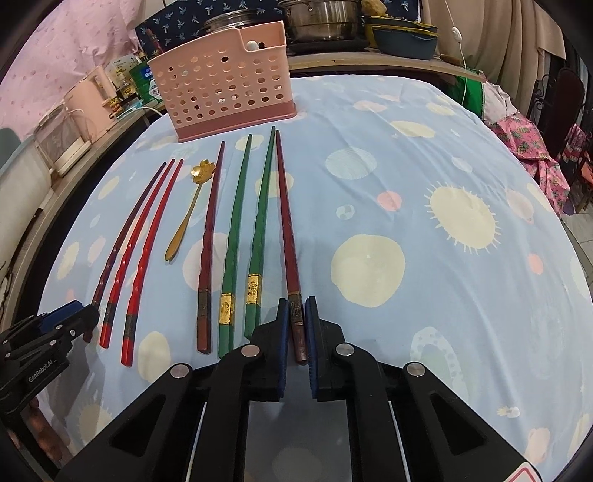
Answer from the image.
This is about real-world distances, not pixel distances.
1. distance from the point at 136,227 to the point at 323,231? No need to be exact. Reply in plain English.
The straight-line distance between the point at 136,227 and the point at 323,231 is 18cm.
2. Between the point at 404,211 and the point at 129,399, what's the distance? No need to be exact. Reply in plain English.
The distance of the point at 404,211 from the point at 129,399 is about 24cm.
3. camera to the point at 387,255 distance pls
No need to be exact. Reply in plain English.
The image puts the point at 387,255 at a depth of 13cm.
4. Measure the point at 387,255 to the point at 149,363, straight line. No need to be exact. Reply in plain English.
The point at 387,255 and the point at 149,363 sit about 17cm from each other.
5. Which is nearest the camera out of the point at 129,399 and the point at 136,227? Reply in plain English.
Of the two, the point at 129,399 and the point at 136,227, the one nearest the camera is the point at 129,399.
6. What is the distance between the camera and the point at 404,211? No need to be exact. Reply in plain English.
The camera sees the point at 404,211 at a depth of 15cm.
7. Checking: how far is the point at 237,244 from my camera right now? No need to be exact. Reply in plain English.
Judging by eye, the point at 237,244 is 16cm from the camera.
